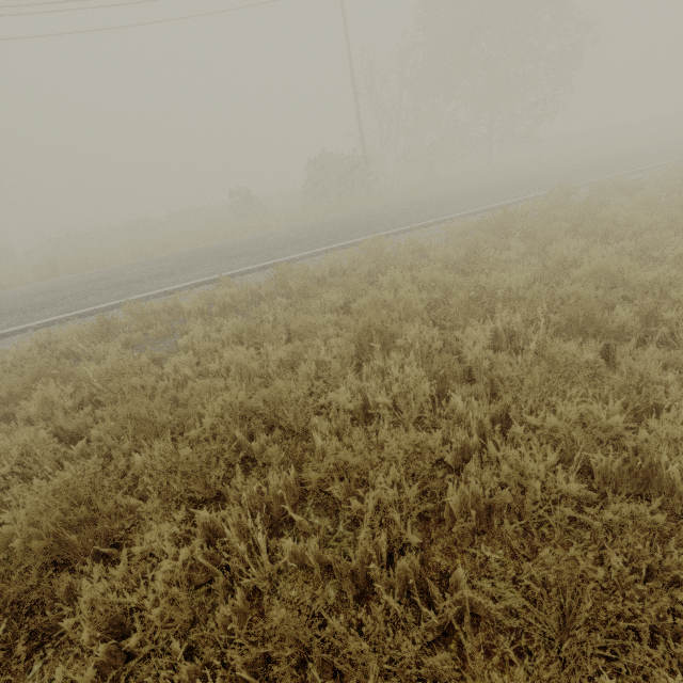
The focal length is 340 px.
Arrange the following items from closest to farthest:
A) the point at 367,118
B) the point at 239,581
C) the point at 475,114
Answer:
the point at 239,581 → the point at 475,114 → the point at 367,118

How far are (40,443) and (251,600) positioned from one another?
2.85 m

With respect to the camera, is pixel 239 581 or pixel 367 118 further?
pixel 367 118

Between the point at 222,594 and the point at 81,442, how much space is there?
261 centimetres

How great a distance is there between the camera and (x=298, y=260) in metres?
9.98

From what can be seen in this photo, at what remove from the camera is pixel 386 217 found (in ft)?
43.2

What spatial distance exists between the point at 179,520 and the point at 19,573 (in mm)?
1210

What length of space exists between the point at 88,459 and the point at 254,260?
25.4 feet

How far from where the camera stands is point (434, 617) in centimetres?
175

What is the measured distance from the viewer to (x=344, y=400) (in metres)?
3.41

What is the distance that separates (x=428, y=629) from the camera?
1.80m

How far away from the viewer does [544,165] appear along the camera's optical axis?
22734 mm

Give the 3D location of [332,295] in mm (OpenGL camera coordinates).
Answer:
(-156, 801, -5891)

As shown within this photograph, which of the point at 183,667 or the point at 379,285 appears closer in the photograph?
the point at 183,667

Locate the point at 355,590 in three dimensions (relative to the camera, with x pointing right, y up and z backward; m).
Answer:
(0.09, -1.55, -2.12)

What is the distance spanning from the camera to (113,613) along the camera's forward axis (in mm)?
2066

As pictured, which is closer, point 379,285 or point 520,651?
point 520,651

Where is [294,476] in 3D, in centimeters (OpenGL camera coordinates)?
(-38, -108, -273)

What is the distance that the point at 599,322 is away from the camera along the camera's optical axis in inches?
155

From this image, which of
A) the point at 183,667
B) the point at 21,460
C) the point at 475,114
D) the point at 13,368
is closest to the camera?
the point at 183,667

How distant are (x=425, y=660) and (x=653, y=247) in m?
6.60
